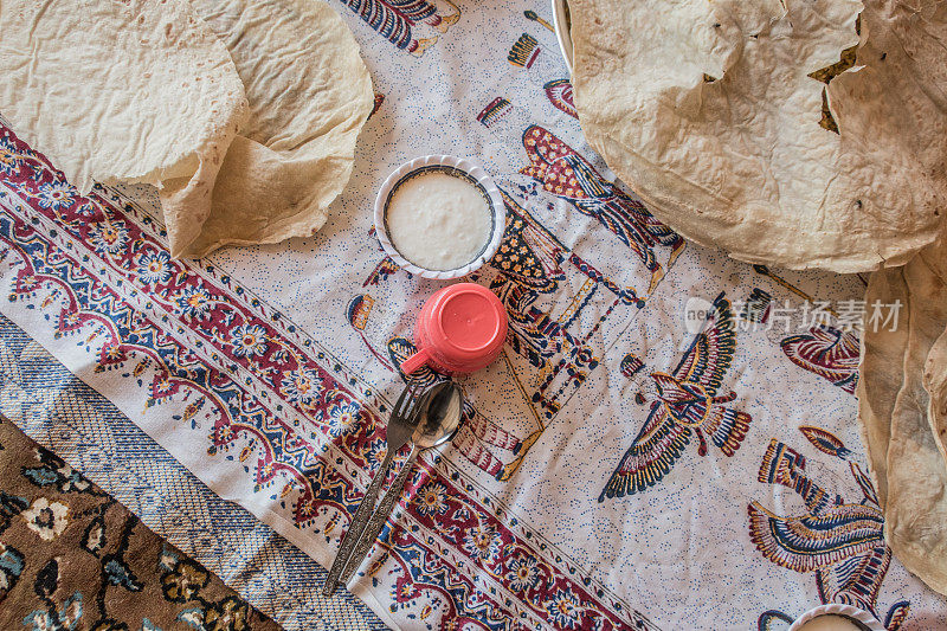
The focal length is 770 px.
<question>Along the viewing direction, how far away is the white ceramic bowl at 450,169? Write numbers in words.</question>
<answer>Sixty-seven centimetres</answer>
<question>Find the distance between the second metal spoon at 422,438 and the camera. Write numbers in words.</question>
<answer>Sixty-three centimetres</answer>
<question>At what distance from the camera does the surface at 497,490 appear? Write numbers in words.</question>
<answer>Sixty-four centimetres</answer>
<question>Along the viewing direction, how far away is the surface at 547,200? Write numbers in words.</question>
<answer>Sixty-eight centimetres</answer>
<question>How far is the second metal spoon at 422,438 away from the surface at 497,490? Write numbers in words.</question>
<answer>Eight centimetres</answer>
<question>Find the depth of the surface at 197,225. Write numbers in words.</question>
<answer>Sixty-three centimetres</answer>
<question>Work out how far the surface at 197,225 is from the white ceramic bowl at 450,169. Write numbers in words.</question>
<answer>Twenty-two centimetres</answer>
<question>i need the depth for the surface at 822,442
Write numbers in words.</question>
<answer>Sixty-seven centimetres</answer>
